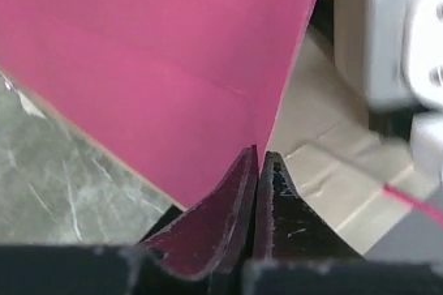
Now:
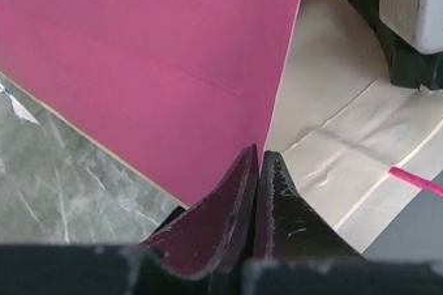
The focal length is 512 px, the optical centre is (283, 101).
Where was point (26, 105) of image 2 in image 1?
[33, 100]
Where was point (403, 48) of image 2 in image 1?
moved
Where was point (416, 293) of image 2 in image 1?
on the gripper
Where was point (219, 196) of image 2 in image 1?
on the gripper
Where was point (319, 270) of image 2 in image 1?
on the gripper
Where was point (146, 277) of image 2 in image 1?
on the gripper
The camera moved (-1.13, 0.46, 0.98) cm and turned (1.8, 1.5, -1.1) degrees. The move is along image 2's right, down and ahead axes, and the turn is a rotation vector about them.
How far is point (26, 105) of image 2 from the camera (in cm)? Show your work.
Match in image 1: (33, 100)
Lens distortion: small
With the camera's turn undone = (33, 100) rotated by (-1.8, -1.5, 1.1) degrees = (16, 111)
Shift in x = 16 - 26 = -10 px
Pixels from centre = 16 - 283 = -267 px
Depth = (focal length * move right - pixels from centre * move ahead) / shift = (512 * (-1.13) - (-267) * 0.98) / (-10) = (-578.56 - (-261.66)) / (-10) = -316.9 / (-10) = 31.7 cm
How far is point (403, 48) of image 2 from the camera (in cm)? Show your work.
Match in image 1: it moved, so can't triangulate
Depth ~ 22.1 cm
